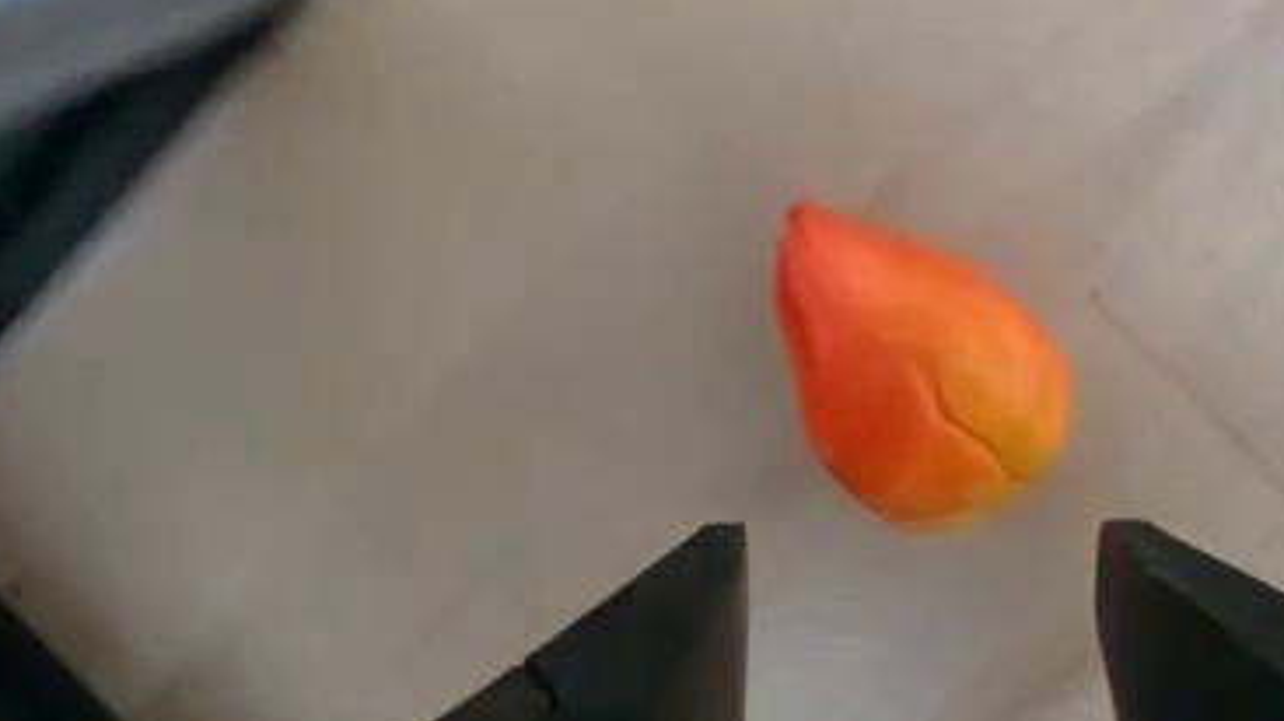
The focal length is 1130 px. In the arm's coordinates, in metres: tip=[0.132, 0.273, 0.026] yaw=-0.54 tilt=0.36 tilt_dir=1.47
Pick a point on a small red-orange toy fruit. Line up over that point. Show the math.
Small red-orange toy fruit: pixel (932, 369)
Where the gripper would land: (933, 528)
Error right in the picture ≈ 0.001 m
Error up in the picture ≈ 0.019 m
Picture right, in the arm's axes = (cos(yaw), sin(yaw)) = (cos(-0.54), sin(-0.54)) = (0.858, -0.514)
Picture up, in the arm's axes = (-sin(yaw), cos(yaw)) = (0.514, 0.858)
Move = error right · picture right + error up · picture up = 0.001 · (0.858, -0.514) + 0.019 · (0.514, 0.858) = (0.011, 0.016) m
New position = tip + move = (0.132, 0.273) + (0.011, 0.016) = (0.143, 0.289) m
Distance to move = √(0.011² + 0.016²) = 0.019 m
Lined up to begin with (within 0.02 m)? 0.019 < 0.02, so yes
